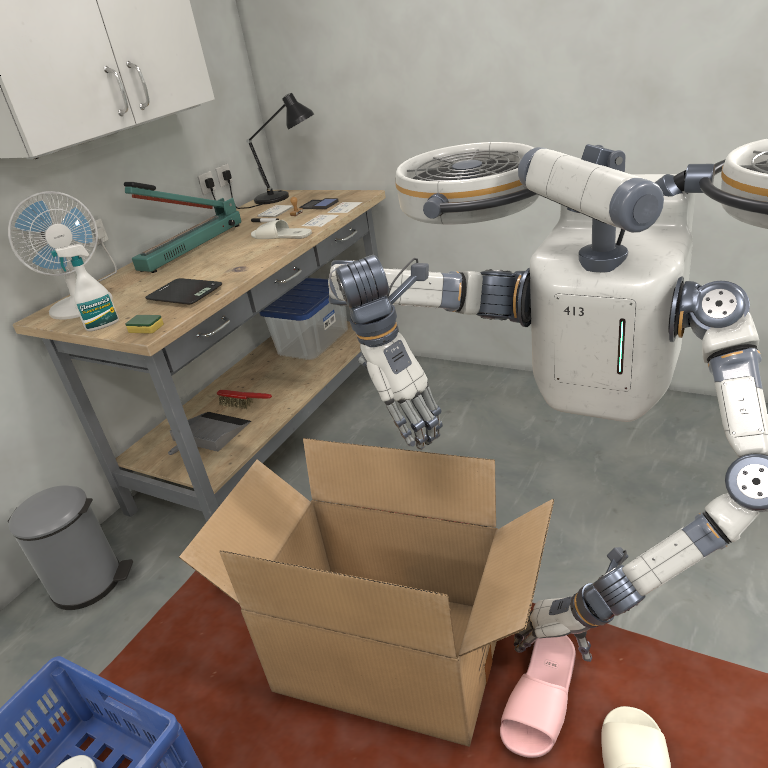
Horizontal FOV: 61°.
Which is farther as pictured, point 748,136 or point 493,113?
point 493,113

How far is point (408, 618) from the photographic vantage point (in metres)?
0.946

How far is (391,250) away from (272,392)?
92.9cm

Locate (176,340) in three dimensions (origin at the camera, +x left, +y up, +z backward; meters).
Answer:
(0.662, 0.139, -2.095)

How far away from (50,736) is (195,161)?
2.325 m

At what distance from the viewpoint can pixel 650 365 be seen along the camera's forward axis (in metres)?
1.111

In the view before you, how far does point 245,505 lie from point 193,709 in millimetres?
386

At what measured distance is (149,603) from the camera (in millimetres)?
2271

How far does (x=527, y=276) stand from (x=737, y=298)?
333mm

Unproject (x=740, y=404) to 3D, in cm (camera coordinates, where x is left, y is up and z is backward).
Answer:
(-52.7, -3.0, -97.1)

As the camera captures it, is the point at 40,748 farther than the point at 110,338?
No

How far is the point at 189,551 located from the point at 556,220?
7.140 ft

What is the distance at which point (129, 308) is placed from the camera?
2195mm

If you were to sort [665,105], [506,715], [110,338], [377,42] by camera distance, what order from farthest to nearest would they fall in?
[377,42] → [665,105] → [110,338] → [506,715]

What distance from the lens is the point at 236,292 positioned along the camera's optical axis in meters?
2.226

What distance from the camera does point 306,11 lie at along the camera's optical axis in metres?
2.785

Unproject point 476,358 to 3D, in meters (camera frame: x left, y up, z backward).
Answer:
(-0.467, 0.129, -3.314)

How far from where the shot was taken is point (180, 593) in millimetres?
1457

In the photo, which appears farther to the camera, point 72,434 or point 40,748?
point 72,434

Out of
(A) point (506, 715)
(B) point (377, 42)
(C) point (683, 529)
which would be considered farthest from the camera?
(B) point (377, 42)

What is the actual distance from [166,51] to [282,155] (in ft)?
3.371

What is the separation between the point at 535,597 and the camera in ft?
6.777

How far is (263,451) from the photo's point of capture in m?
2.592
